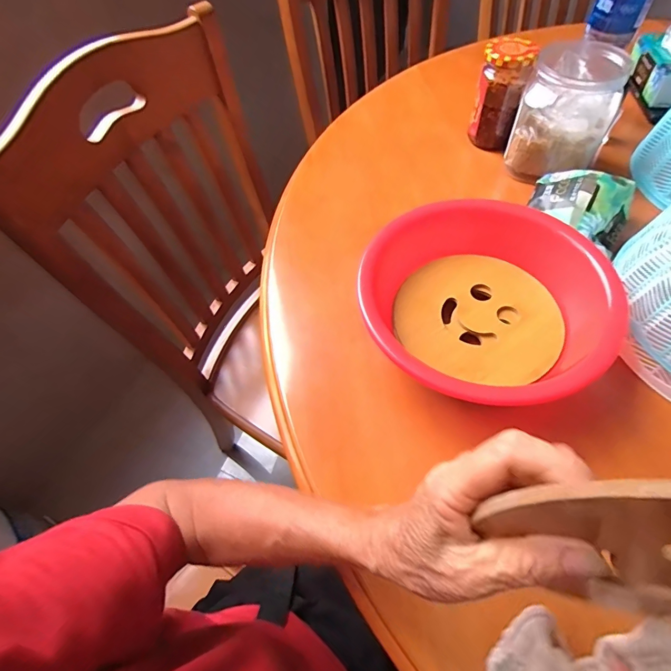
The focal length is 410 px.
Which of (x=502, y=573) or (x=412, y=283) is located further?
(x=412, y=283)

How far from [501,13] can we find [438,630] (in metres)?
1.279

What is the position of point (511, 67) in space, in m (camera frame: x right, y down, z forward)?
(0.223, -0.340, 0.522)

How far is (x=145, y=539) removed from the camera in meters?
0.267

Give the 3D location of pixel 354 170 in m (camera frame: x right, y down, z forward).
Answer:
(0.028, -0.242, 0.602)

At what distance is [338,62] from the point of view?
0.958m

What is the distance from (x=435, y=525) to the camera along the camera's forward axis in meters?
0.195

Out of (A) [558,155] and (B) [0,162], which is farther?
(A) [558,155]

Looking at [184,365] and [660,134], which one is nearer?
[660,134]

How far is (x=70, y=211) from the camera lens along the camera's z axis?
0.508m

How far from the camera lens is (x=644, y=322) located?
38.1 cm

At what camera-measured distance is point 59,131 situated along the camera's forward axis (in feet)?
1.585

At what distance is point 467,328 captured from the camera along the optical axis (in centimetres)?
41.4

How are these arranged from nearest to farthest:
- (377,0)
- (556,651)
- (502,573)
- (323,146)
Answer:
1. (502,573)
2. (556,651)
3. (323,146)
4. (377,0)

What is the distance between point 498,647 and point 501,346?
0.783ft

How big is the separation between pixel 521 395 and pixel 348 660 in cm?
36.1

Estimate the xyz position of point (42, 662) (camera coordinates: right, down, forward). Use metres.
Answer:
(-0.133, 0.148, 0.186)

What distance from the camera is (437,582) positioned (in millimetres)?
196

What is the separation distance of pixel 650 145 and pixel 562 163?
12.9cm

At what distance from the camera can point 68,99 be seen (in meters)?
0.485

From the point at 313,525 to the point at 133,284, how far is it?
0.526 m

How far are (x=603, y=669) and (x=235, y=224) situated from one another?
2.530 ft

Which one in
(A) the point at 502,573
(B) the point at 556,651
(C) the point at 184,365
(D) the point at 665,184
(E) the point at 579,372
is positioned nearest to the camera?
(A) the point at 502,573
